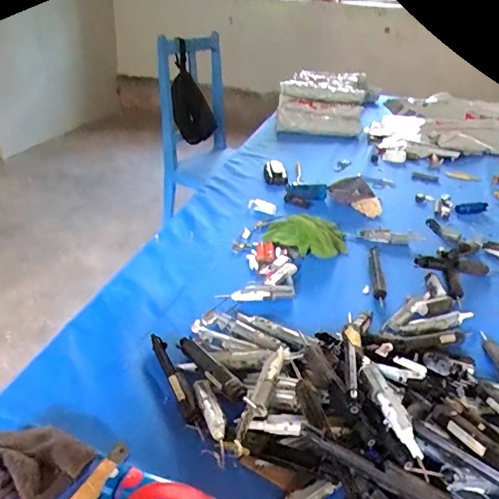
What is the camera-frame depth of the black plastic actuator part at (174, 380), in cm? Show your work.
Opposite edges: (158, 335), (203, 439)
Real size across the view ≈ 13.0 cm
Apparent size = sqrt((203 - 158)^2 + (439 - 335)^2) = 113 px
Focal length ≈ 460 px
Depth = focal length * real size / apparent size = 460 * 13.0 / 113 = 52.9 cm
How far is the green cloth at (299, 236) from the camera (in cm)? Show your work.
Opposite edges: (263, 234), (347, 249)
Real size across the view ≈ 15.3 cm
Apparent size = sqrt((347 - 263)^2 + (249 - 234)^2) = 85 px
Depth = focal length * real size / apparent size = 460 * 15.3 / 85 = 82.8 cm
